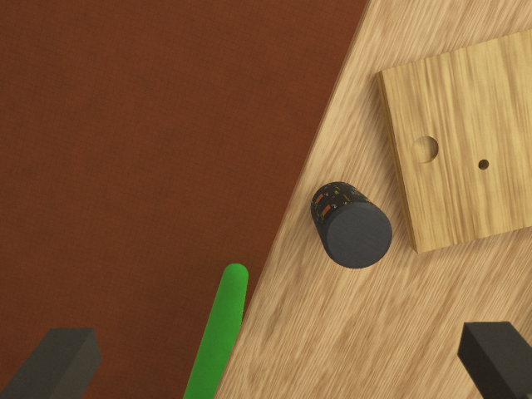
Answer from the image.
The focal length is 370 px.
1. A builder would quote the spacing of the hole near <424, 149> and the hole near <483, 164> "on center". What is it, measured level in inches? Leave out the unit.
2.8
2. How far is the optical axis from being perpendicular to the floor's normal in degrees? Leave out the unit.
78
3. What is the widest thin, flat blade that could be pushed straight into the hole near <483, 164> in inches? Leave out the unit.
0.5
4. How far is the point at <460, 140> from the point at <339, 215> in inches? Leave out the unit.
7.5
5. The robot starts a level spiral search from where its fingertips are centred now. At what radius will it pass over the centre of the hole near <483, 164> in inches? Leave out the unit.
9.4
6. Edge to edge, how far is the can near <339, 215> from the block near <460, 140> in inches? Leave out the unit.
1.8
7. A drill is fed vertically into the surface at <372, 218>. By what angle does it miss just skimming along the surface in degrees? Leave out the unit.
90
